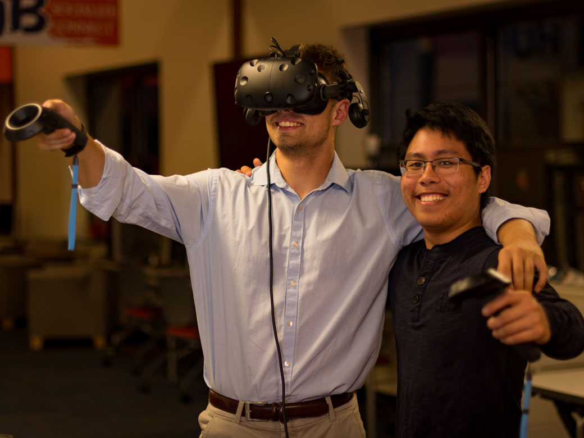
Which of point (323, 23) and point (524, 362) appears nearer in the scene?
point (524, 362)

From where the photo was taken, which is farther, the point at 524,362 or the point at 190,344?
the point at 190,344

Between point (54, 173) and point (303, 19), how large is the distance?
172 inches

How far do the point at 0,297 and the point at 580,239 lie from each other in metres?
5.87

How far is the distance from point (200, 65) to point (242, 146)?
2.23m

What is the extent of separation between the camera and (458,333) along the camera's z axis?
61.9 inches

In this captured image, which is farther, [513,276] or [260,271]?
[260,271]

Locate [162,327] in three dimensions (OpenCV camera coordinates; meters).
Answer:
(-1.14, 0.95, 6.47)

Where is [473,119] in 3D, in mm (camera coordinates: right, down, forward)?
(424, -231, 1715)

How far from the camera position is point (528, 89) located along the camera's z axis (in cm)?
492

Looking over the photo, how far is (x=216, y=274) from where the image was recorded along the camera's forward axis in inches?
70.7

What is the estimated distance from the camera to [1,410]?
15.9 ft

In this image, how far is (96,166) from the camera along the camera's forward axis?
4.97 ft

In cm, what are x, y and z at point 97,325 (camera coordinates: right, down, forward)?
(-178, 97, 672)

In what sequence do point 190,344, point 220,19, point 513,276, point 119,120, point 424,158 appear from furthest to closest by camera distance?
point 119,120 > point 220,19 > point 190,344 > point 424,158 > point 513,276

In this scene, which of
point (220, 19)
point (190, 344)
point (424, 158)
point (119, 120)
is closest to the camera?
point (424, 158)

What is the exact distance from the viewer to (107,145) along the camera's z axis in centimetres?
849

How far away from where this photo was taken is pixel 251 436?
176 centimetres

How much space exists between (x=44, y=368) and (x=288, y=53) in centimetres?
495

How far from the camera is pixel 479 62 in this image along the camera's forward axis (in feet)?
16.8

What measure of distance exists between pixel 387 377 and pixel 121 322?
11.0 feet

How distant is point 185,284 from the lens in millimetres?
5129

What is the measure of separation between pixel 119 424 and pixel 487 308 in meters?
3.71
